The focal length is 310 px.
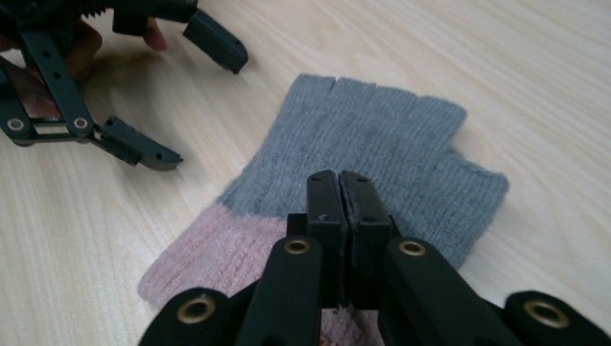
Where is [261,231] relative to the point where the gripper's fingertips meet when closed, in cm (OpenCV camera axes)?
(-2.8, 1.9, 2.3)

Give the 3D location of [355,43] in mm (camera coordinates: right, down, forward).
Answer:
(35, -90, 218)

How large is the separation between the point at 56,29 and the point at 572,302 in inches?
10.46

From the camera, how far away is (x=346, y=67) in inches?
8.21

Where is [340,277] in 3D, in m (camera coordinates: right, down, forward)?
(0.009, 0.026, 0.077)

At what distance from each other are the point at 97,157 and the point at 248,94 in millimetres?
103

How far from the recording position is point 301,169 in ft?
0.511

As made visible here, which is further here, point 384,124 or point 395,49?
point 395,49

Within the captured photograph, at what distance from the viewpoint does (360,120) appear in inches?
6.45

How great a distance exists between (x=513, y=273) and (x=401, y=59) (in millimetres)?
140

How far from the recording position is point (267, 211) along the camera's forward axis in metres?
0.144

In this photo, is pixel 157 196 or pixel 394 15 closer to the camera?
pixel 157 196

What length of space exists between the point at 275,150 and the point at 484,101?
0.126 m

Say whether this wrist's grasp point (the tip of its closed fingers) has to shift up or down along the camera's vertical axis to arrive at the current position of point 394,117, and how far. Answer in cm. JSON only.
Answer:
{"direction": "up", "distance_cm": 3.5}

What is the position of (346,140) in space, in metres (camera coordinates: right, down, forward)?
(0.021, -0.016, 0.160)

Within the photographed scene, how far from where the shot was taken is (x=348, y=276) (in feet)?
0.259

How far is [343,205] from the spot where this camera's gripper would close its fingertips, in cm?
2.4

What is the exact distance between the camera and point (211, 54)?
207 mm

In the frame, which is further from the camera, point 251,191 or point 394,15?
point 394,15

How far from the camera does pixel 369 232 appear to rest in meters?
0.074

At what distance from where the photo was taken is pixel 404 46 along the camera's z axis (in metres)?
0.212

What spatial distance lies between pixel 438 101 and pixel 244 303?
0.483 feet

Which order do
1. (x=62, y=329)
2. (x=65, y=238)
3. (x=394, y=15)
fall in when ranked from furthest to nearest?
(x=394, y=15)
(x=65, y=238)
(x=62, y=329)

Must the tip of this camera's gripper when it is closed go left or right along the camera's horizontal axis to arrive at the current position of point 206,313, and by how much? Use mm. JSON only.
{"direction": "left", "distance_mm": 26}

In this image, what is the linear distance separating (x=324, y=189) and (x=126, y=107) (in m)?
0.186

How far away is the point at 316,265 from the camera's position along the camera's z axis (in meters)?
0.063

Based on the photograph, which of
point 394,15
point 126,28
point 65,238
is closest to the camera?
point 65,238
